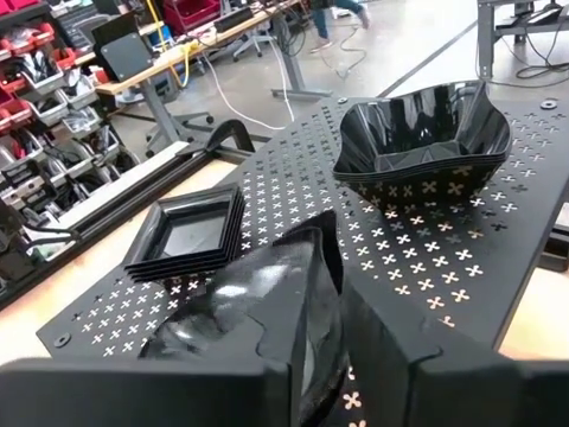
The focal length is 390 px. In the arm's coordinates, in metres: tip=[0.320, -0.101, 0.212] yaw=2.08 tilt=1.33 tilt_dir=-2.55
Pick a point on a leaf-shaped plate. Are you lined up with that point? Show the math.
Leaf-shaped plate: pixel (257, 311)
Going straight down, the gripper lands at: (369, 396)
Gap right in the image ~ -0.008 m
Gap up in the image ~ -0.027 m (as if seen from straight overhead; perspective puts the point's pixel above the landing spot)
Image right, in the arm's axes = (cos(yaw), sin(yaw)) = (cos(2.08), sin(2.08)) = (-0.487, 0.873)
Image up, in the arm's axes = (-sin(yaw), cos(yaw)) = (-0.873, -0.487)
Move = gap right * image right + gap up * image up = -0.008 * (-0.487, 0.873) + (-0.027) * (-0.873, -0.487) = (0.027, 0.006) m
Goal = tip + move = (0.320, -0.101) + (0.027, 0.006) = (0.347, -0.095) m
Distance to move = sqrt(0.027**2 + 0.006**2) = 0.028 m
Lined up (within 0.02 m)? 0.028 >= 0.02, so no
